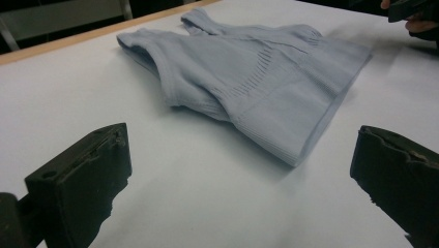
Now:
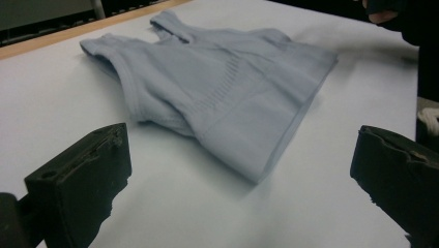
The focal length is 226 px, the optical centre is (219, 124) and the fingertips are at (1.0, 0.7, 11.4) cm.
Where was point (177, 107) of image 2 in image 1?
[212, 92]
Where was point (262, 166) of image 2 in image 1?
[298, 151]
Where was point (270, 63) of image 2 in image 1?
[304, 54]
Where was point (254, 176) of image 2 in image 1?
[290, 159]
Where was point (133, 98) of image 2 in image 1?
[169, 83]
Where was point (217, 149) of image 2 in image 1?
[253, 131]
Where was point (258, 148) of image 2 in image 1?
[293, 135]
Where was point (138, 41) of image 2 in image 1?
[172, 33]
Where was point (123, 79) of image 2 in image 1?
[159, 65]
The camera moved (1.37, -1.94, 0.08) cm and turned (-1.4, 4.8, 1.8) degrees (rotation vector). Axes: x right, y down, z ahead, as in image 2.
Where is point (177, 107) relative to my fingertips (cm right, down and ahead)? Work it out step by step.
Match in image 1: (212, 92)
Lens distortion: small
With the camera's turn undone = (212, 92) rotated by (1.4, -4.8, -1.8) degrees = (192, 87)
Parallax in y = 87 − 107 = -20 px
Pixels from centre = 87 − 124 = -37 px
Depth = (focal length × move down − pixels from centre × move ahead) / parallax = (226 × (-1.94) − (-37) × 0.08) / (-20) = (-438.44 − (-2.96)) / (-20) = -435.48 / (-20) = 21.8 cm
Right of the camera = (x − centre x) × depth / focal length = (177 − 219) × 21.8 / 226 = -4.1 cm
Down from the camera = (y − centre y) × depth / focal length = (107 − 124) × 21.8 / 226 = -1.6 cm
From the fingertips = (right, down, depth) − fingertips = (-4.1, -1.6, 21.8) − (1.0, 0.7, 11.4) = (-5.1, -2.3, 10.4) cm
Is that point where the fingertips would close? no
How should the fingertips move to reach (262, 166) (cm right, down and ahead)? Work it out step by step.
Match in image 1: (298, 151)
Lens distortion: small
With the camera's turn undone = (298, 151) rotated by (1.4, -4.8, -1.8) degrees = (278, 143)
Parallax in y = 143 − 166 = -23 px
Pixels from centre = 143 − 124 = 19 px
Depth = (focal length × move down − pixels from centre × move ahead) / parallax = (226 × (-1.94) − 19 × 0.08) / (-23) = (-438.44 − 1.52) / (-23) = -439.96 / (-23) = 19.1 cm
Right of the camera = (x − centre x) × depth / focal length = (262 − 219) × 19.1 / 226 = 3.6 cm
Down from the camera = (y − centre y) × depth / focal length = (166 − 124) × 19.1 / 226 = 3.5 cm
From the fingertips = (right, down, depth) − fingertips = (3.6, 3.5, 19.1) − (1.0, 0.7, 11.4) = (2.6, 2.8, 7.7) cm
Is that point where the fingertips would close? no
